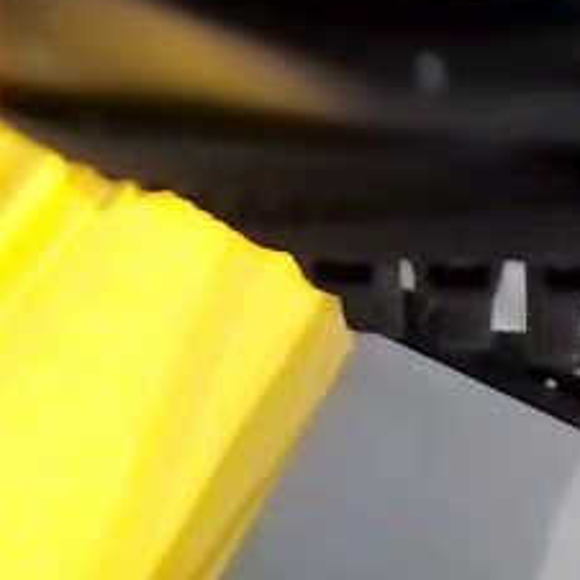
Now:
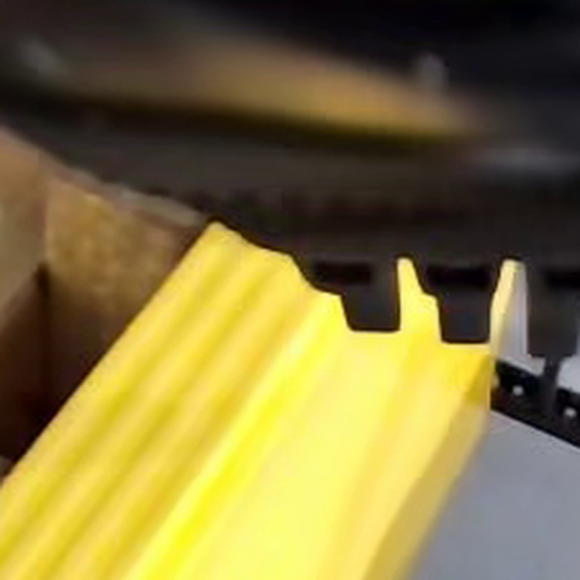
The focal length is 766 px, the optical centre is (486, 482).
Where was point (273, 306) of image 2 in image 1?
hidden
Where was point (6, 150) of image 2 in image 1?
out of view
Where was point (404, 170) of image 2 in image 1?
on the gripper
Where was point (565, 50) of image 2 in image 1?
on the gripper
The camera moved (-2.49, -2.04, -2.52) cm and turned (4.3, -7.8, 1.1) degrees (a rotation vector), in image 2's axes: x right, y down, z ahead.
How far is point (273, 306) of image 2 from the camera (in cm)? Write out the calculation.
Same point in image 1: hidden, so can't triangulate
Depth by eye ≈ 22.9 cm
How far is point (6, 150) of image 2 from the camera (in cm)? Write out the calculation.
Same point in image 1: out of view, so can't triangulate
Depth by eye ≈ 48.7 cm
